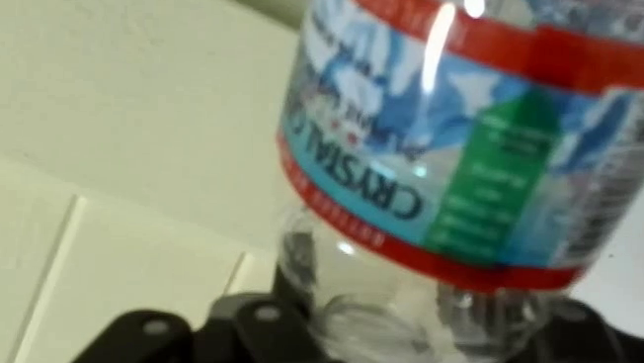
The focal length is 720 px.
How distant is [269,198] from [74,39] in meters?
0.105

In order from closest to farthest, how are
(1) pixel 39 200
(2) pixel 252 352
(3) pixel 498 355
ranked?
(2) pixel 252 352 < (3) pixel 498 355 < (1) pixel 39 200

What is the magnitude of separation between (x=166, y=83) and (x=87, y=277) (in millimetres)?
101

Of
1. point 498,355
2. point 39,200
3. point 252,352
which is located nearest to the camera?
point 252,352

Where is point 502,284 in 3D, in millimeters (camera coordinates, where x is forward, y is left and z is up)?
(122, -29, -17)

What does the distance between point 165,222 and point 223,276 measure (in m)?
0.045

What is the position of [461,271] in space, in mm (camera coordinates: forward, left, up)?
(120, -22, -15)

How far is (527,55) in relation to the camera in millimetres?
105

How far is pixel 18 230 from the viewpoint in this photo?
0.999ft

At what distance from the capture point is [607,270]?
38.0 centimetres

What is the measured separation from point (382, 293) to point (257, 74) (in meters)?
0.185

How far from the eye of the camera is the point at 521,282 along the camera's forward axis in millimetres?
122

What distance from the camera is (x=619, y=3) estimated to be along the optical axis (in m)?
0.105

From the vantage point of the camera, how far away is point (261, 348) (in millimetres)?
114

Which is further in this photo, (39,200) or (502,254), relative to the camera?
(39,200)

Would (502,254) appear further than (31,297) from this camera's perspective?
No

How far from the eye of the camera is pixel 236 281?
344 millimetres

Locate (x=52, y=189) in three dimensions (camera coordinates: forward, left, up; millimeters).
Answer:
(302, 116, -3)

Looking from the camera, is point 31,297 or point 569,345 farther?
point 31,297

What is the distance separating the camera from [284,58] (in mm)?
298

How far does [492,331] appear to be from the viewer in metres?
0.130

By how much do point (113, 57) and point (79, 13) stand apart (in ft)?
0.068

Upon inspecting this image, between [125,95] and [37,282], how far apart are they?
0.327ft
